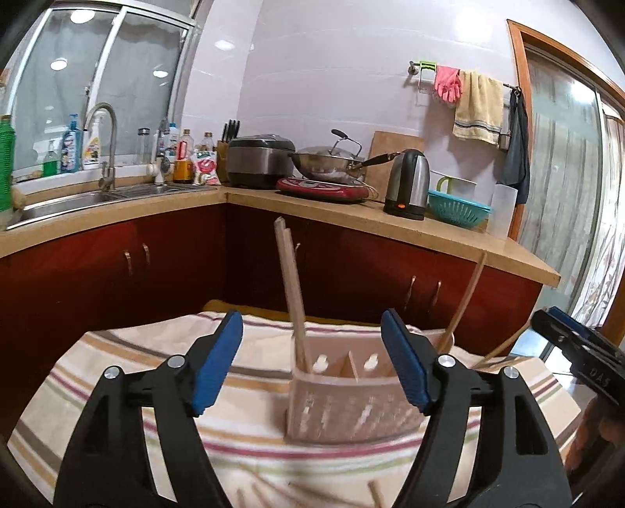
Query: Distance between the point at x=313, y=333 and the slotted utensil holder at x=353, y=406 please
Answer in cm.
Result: Around 8 centimeters.
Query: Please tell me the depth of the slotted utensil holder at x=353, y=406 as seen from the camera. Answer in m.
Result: I'd estimate 0.19 meters.
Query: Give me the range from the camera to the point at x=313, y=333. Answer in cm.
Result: The camera is 23 centimeters from the point at x=313, y=333.
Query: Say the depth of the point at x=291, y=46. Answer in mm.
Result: Roughly 1108 millimeters.
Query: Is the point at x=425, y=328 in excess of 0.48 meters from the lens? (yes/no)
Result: yes
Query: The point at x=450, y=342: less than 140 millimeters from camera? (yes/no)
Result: no
